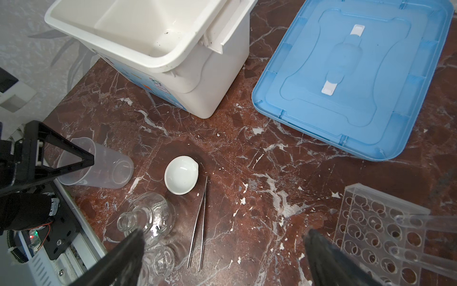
> On which side of the blue lid, right or left as the camera sees it, should a brace go so it doesn't tip when the gripper pushes it sideways?
A: left
B: right
B
> If this photo were printed on thin paper and viewed from the front, which side would the blue lid be on, right or left?
A: right
B: left
A
